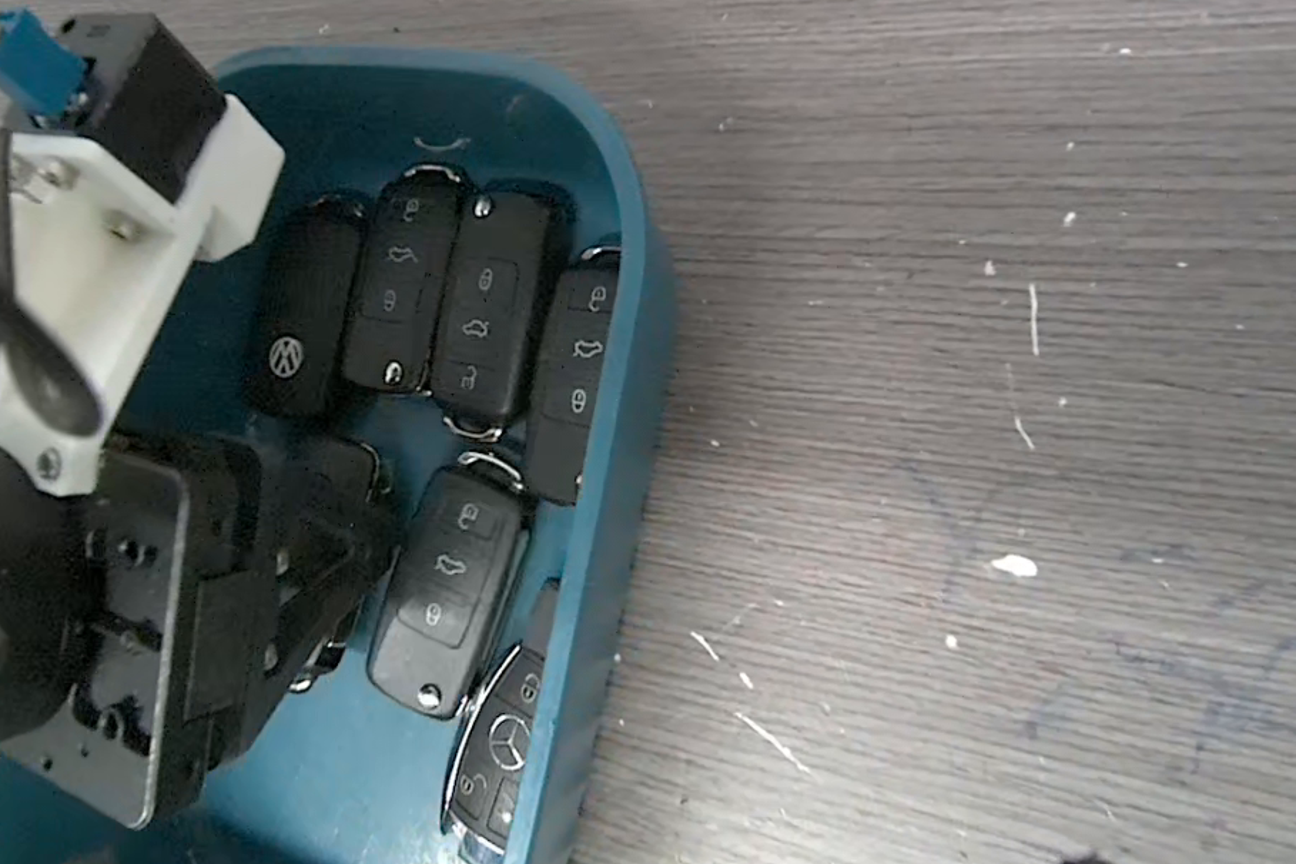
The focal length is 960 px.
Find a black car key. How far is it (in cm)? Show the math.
Position in the image: (418, 206)
Opposite edges: (380, 389), (423, 167)
Apparent span = √((423 - 380)² + (389 - 167)²) = 226 px
Physical span ≈ 6.4 cm
Depth = focal length × physical span / apparent span = 960 × 6.4 / 226 = 27.2 cm
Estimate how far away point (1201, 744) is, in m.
0.21
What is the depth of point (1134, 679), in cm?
21.8
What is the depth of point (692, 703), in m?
0.26
